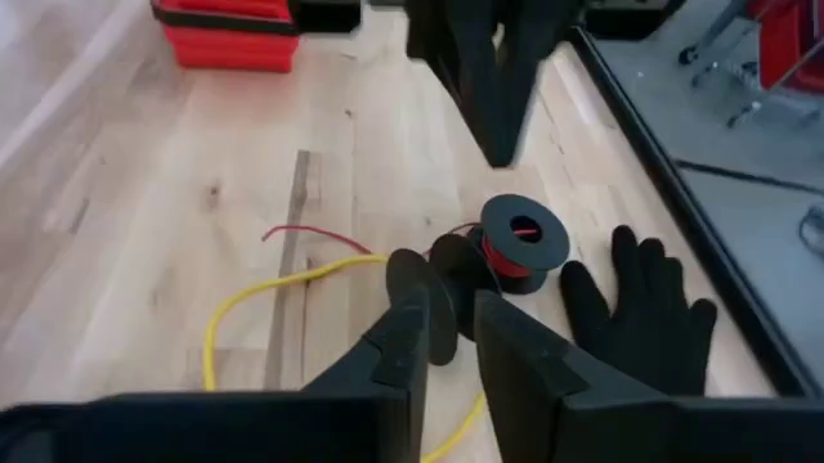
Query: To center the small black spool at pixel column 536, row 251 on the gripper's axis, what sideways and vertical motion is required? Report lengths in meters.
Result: 0.072 m to the right, 0.055 m down
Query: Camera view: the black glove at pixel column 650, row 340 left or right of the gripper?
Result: Right
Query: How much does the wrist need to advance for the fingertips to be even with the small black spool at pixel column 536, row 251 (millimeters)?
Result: 166 mm
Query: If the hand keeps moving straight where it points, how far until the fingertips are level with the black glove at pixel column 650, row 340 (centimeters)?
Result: 14.6 cm
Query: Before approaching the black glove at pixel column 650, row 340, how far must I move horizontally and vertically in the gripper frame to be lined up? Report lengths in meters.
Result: 0.152 m to the right, 0.113 m down
